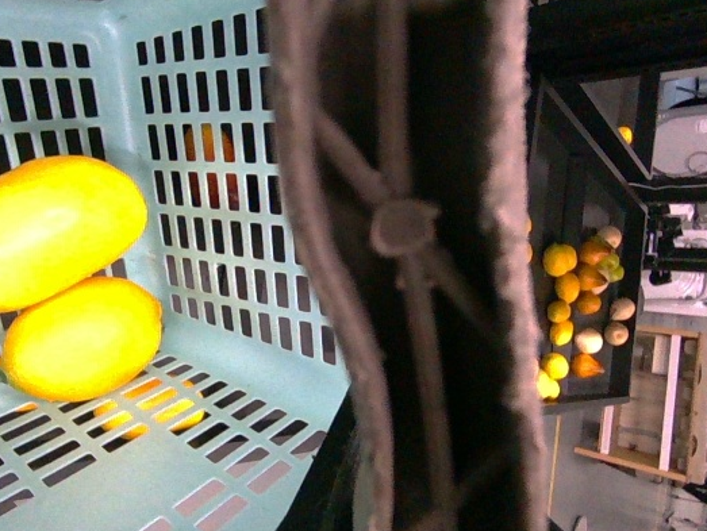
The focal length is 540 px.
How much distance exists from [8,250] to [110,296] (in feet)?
0.207

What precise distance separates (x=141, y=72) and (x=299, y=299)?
0.509ft

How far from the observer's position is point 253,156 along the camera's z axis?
282 millimetres

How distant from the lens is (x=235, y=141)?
11.14 inches

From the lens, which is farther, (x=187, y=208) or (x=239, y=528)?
(x=187, y=208)

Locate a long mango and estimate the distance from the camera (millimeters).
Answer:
[20,226], 234 millimeters

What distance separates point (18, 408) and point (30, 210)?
11.6 cm

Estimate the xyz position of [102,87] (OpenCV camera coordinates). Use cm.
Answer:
(-14.1, -10.0, 30.0)

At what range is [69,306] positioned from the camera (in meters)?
0.272

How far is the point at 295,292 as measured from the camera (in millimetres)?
288

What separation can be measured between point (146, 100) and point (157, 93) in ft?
0.035

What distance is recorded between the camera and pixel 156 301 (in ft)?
1.051

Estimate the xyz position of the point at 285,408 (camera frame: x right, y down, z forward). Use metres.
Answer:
(-0.037, 0.077, 0.288)

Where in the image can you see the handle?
(407, 220)

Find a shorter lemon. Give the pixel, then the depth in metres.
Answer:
(81, 341), 0.272 metres

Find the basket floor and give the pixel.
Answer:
(68, 519)

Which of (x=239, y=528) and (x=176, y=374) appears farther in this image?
(x=176, y=374)

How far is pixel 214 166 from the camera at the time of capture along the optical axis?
0.296 m

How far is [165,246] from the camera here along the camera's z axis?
0.331 metres

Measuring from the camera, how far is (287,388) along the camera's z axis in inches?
11.65
